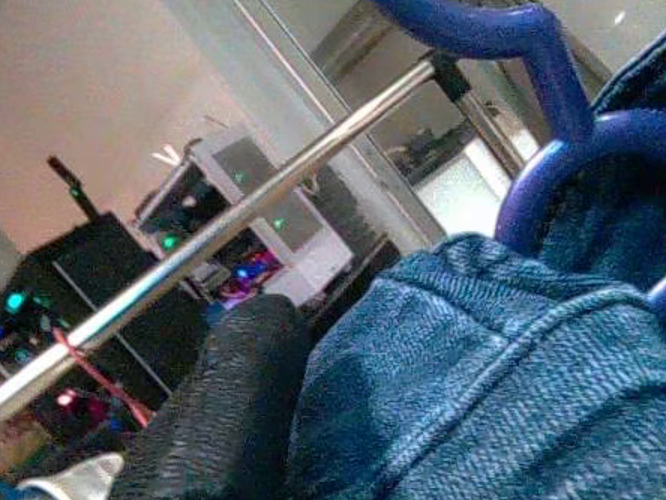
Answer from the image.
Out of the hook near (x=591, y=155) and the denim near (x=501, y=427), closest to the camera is the denim.
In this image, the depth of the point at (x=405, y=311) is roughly 4 in.
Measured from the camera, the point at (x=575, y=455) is 2 in away.
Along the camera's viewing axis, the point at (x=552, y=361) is 3 in out.
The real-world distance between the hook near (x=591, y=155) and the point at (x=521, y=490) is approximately 2 in.
